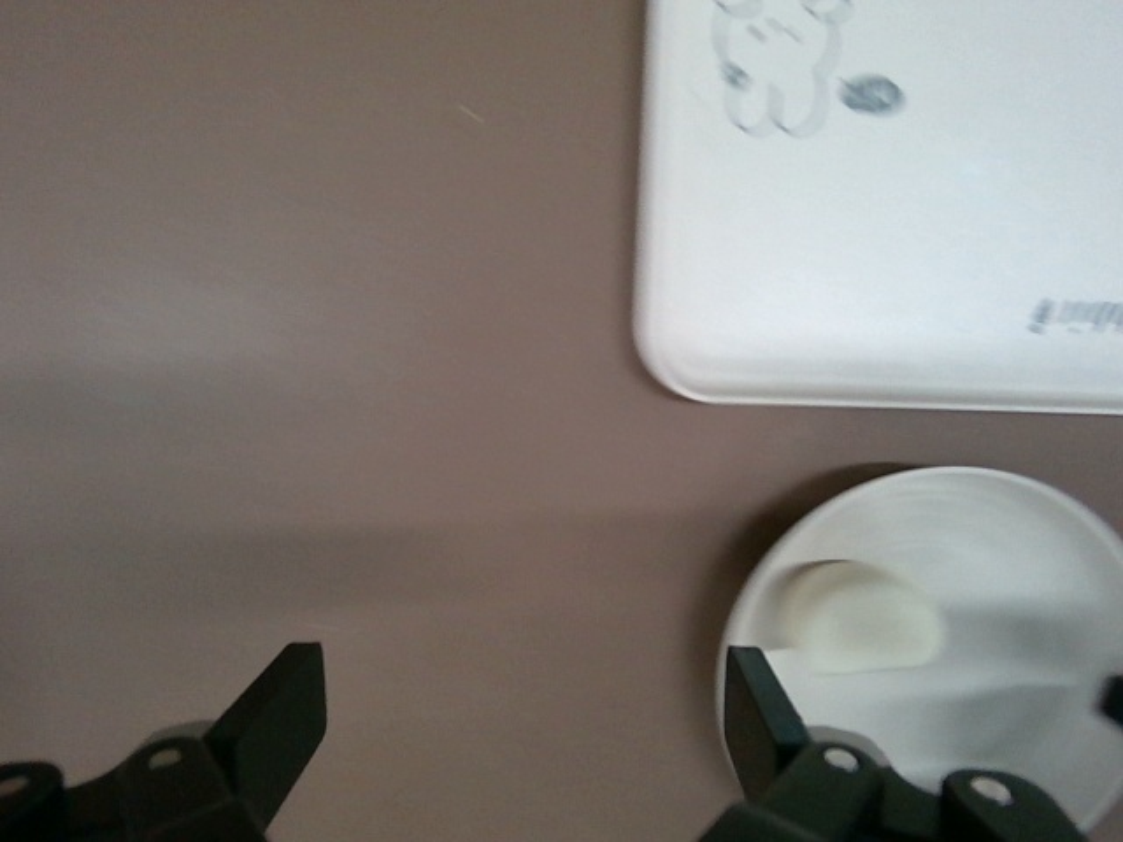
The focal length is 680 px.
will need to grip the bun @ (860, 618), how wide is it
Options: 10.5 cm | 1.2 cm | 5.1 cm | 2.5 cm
5.1 cm
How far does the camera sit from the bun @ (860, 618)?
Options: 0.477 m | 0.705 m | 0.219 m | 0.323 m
0.323 m
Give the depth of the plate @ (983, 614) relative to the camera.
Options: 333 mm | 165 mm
333 mm
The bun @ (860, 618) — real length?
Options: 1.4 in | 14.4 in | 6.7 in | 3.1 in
3.1 in
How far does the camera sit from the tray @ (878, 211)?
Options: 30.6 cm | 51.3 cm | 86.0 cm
30.6 cm
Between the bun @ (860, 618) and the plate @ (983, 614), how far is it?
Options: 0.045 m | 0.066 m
0.066 m
